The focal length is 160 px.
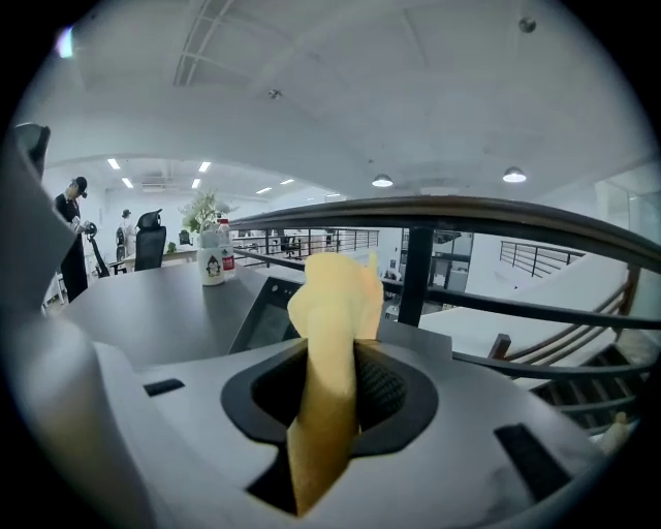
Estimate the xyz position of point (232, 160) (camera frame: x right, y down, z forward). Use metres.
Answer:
(-1.856, -1.890, 2.328)

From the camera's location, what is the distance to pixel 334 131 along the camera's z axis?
10.322ft

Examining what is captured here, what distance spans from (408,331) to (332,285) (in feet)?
0.84

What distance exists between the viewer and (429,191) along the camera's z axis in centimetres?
508.9

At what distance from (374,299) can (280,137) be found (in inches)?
150.60

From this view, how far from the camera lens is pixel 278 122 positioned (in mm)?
2437

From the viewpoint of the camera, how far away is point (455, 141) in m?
2.57

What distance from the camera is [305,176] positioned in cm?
357.5

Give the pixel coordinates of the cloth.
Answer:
(337,310)

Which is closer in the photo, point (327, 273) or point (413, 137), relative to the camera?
point (327, 273)

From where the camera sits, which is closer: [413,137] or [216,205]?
[216,205]

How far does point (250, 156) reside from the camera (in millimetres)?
2507

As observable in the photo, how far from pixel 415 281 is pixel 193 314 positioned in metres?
0.56

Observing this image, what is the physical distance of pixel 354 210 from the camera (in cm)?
42.4

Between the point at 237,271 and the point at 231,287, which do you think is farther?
the point at 237,271

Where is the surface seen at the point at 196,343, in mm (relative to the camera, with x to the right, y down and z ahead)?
(-245, 149, 210)

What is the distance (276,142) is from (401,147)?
313.2 centimetres

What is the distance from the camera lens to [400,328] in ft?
0.95
